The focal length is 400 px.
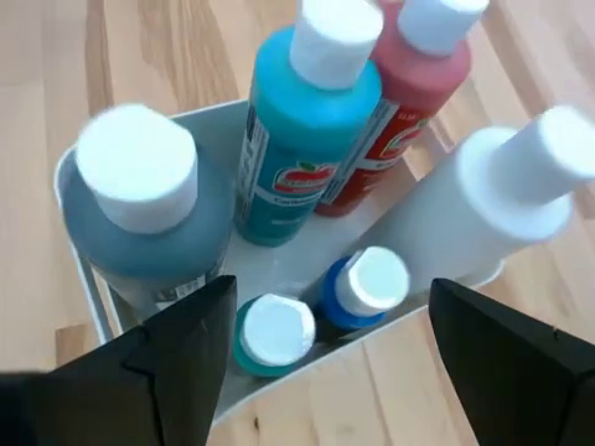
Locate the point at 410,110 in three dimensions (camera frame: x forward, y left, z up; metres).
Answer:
(0.186, -0.052, 0.051)

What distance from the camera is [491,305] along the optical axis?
86mm

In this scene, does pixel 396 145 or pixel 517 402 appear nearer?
pixel 517 402

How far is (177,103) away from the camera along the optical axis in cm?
29.5

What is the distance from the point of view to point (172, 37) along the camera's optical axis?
316 millimetres

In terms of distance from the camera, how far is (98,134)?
0.312 ft

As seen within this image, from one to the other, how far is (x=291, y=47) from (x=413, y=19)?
5.4cm

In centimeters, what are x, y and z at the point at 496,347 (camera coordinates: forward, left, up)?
(7.7, -3.8, -2.4)

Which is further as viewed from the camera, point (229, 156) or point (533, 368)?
point (229, 156)

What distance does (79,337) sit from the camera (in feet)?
0.735

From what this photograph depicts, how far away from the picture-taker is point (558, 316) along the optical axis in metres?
0.299

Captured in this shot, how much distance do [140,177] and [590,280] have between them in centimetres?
35.3

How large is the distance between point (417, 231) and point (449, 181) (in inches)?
1.34

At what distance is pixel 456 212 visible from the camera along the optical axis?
0.160 m

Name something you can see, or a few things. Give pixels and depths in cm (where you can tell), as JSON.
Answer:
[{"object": "red bottle", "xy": [407, 89], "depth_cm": 17.6}, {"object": "teal bottle", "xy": [308, 138], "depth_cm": 15.3}, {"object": "white bin", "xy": [87, 279]}, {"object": "white bottle", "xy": [510, 191], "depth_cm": 14.3}, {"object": "grey-blue bottle", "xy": [149, 216], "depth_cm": 10.2}]

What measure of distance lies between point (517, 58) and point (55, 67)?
0.410m

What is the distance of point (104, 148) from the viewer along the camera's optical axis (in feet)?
0.310

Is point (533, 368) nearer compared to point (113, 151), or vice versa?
point (533, 368)
